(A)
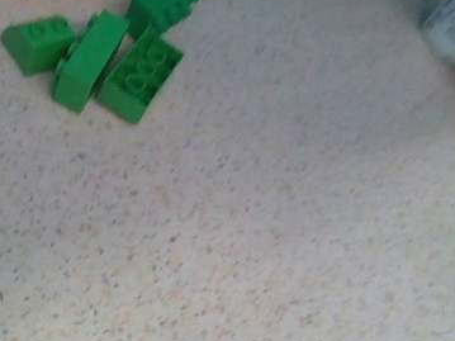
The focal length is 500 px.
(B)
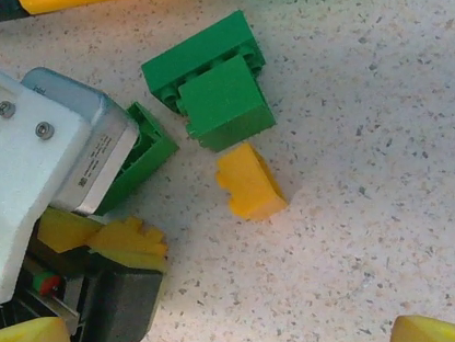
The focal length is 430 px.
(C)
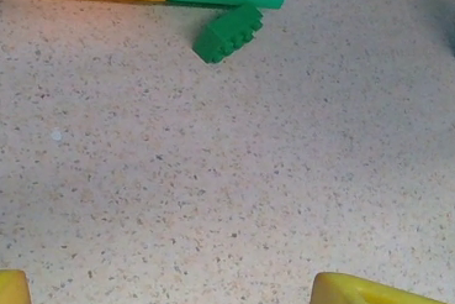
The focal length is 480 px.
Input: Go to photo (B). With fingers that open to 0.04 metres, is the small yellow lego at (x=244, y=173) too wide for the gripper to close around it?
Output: nope
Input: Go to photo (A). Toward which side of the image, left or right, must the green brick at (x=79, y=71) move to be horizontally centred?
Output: right
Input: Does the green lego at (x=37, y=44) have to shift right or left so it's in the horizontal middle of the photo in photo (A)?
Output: right
